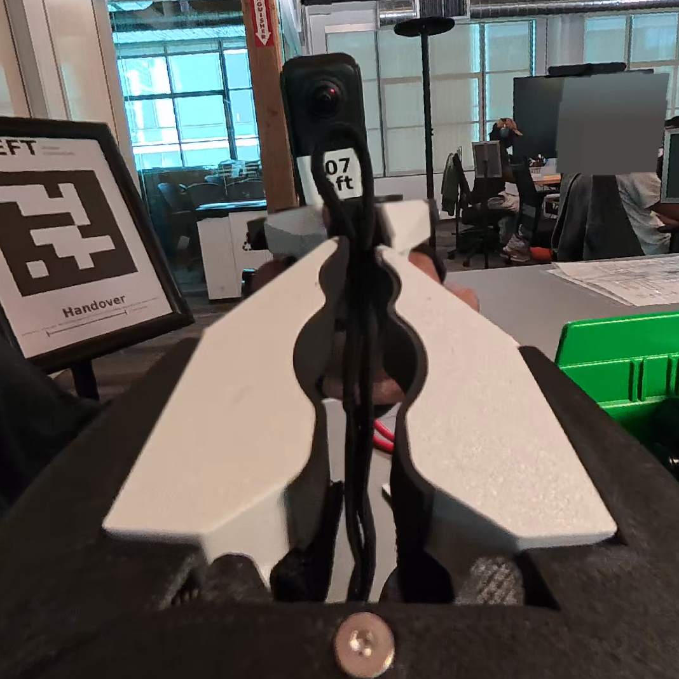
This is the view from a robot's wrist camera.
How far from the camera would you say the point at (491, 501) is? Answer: 70 millimetres.
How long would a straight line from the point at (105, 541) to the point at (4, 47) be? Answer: 3483 millimetres.
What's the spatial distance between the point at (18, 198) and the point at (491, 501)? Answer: 692 millimetres.
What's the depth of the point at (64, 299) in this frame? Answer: 617 millimetres.
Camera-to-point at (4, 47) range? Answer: 2650 millimetres.
